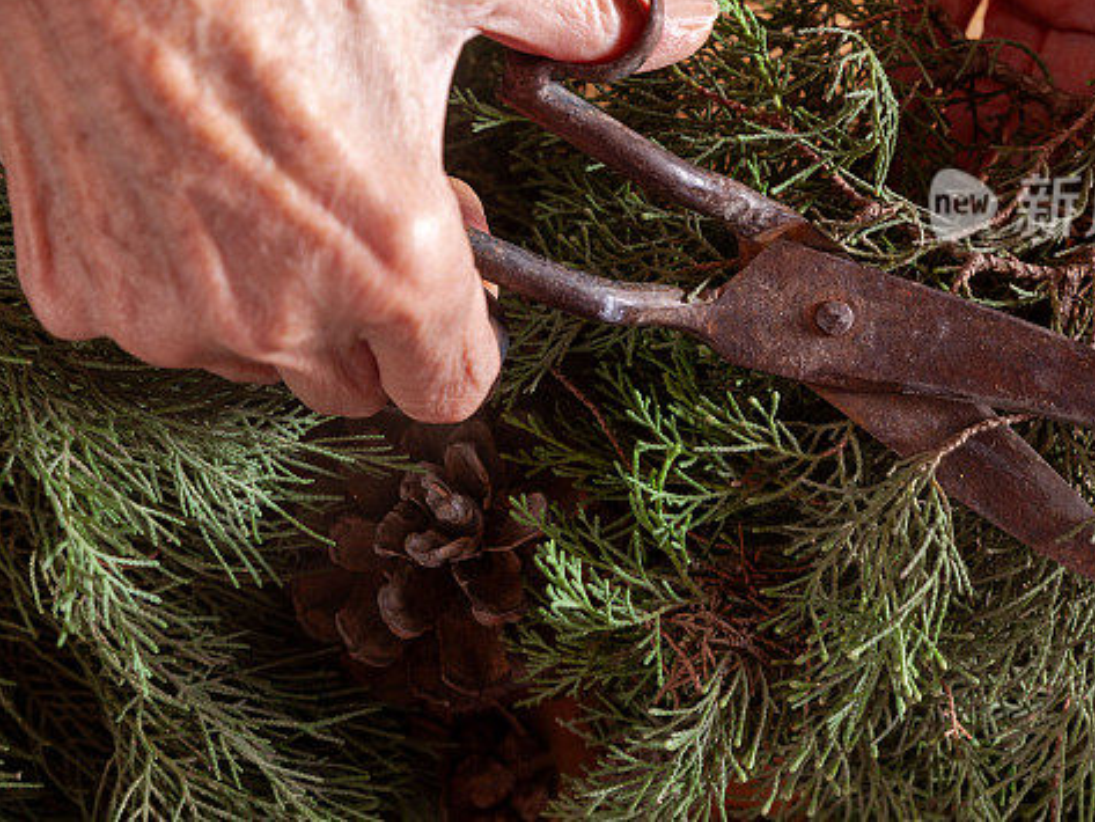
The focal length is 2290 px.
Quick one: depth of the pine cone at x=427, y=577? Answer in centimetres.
Depth: 48 centimetres.
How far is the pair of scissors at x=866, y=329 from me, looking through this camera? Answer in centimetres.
The pair of scissors at x=866, y=329 sits about 43 centimetres away.
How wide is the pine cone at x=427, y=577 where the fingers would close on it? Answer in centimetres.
Approximately 4 centimetres.
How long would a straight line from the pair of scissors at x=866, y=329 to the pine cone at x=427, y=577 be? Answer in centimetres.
Just about 11 centimetres.
